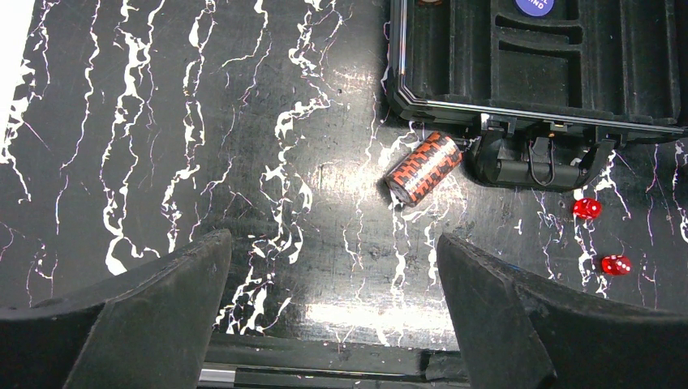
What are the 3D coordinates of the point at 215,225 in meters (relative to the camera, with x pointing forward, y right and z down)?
(0.330, -0.115, 0.026)

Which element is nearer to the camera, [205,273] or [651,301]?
[205,273]

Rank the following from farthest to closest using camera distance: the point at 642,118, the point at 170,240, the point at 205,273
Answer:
the point at 642,118 > the point at 170,240 > the point at 205,273

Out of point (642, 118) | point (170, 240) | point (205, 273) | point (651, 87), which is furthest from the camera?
point (651, 87)

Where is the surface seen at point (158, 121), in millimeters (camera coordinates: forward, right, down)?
(333, -171, -73)

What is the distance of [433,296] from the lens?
0.35 meters

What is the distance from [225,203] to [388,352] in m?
0.22

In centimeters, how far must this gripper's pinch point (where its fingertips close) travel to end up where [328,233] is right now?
19.4

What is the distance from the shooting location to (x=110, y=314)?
71mm

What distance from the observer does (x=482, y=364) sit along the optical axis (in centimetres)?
10.4

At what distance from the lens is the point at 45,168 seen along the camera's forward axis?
31.6cm

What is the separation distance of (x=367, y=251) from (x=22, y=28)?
389 millimetres

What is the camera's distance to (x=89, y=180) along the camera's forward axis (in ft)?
1.05

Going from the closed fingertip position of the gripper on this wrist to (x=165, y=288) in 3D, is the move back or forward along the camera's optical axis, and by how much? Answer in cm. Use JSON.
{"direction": "back", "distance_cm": 5.6}

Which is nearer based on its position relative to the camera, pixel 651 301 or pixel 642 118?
pixel 642 118

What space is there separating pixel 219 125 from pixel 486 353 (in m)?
0.31

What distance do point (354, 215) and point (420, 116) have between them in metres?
0.12

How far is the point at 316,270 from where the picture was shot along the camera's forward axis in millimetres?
338

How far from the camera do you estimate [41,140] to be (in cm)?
31.8

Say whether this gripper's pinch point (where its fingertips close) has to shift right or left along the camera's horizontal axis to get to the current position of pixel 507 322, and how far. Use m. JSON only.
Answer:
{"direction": "right", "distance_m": 0.046}

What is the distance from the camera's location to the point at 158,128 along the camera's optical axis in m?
0.33

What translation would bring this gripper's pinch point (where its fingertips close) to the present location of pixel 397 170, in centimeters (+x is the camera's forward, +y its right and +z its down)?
(18.0, 5.8, -4.3)

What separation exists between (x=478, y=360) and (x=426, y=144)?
0.25 m

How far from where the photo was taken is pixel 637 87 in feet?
1.23

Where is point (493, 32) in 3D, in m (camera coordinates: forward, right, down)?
(0.358, 0.161, -0.171)

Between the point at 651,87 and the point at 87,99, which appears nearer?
the point at 87,99

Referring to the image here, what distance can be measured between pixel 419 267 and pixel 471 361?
0.24 metres
